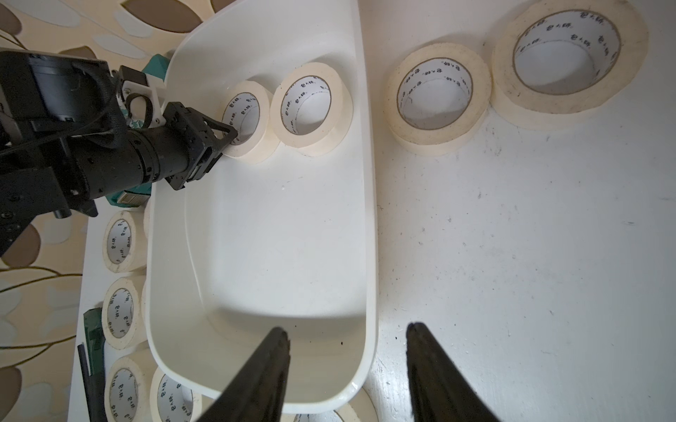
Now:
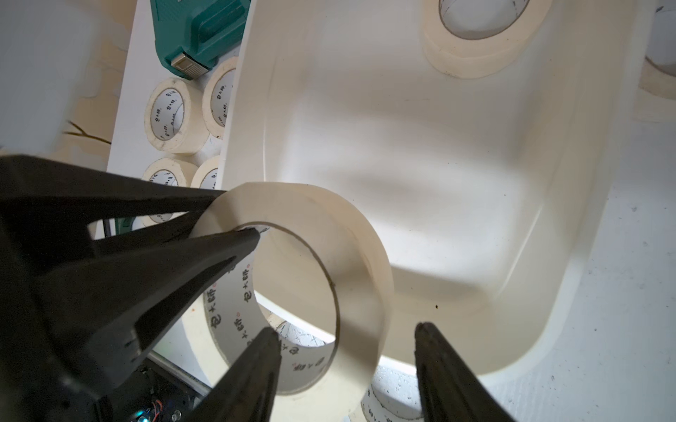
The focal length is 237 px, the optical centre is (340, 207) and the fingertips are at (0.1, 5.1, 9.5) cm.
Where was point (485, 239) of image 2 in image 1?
[358, 269]
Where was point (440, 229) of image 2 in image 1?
[330, 275]
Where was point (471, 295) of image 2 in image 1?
[362, 322]
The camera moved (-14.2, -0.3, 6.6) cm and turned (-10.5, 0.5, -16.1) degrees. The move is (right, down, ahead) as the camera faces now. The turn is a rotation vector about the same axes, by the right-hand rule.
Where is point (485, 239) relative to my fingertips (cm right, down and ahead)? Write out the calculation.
In image 1: (358, 269)
Lens distortion: small
With the camera's turn undone = (358, 269) rotated by (10.5, -0.5, 16.1) degrees = (344, 227)
Parallax in x = 344 - 485 = -141 px
Pixels from centre = 344 - 340 = 4 px
Depth = (focal length * move right - pixels from centre * move ahead) / parallax = (237 * (-14.2) - 4 * 6.6) / (-141) = (-3365.4 - 26.4) / (-141) = -3391.8 / (-141) = 24.1 cm
Right of the camera ~ 14.7 cm
Down from the camera ~ 3.0 cm
Offset = (right, down, depth) - fingertips = (14.7, 3.0, 24.1) - (0.1, 5.1, 9.5) = (14.6, -2.1, 14.6) cm
Is that point where the fingertips would close? no
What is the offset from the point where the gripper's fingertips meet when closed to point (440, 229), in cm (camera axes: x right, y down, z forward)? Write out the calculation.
In image 1: (330, 275)
Lens distortion: small
With the camera's turn undone = (330, 275) rotated by (10.5, -0.5, 16.1) degrees = (316, 225)
Parallax in x = 316 - 440 = -124 px
Pixels from centre = 316 - 340 = -24 px
Depth = (focal length * move right - pixels from centre * move ahead) / parallax = (237 * (-14.2) - (-24) * 6.6) / (-124) = (-3365.4 - (-158.4)) / (-124) = -3207 / (-124) = 25.9 cm
Right of the camera = (x - centre x) * depth / focal length = (440 - 340) * 25.9 / 237 = 10.9 cm
Down from the camera = (y - centre y) * depth / focal length = (229 - 207) * 25.9 / 237 = 2.4 cm
Offset = (right, down, depth) - fingertips = (10.9, 2.4, 25.9) - (0.1, 5.1, 9.5) = (10.8, -2.7, 16.4) cm
Is that point where the fingertips would close? no
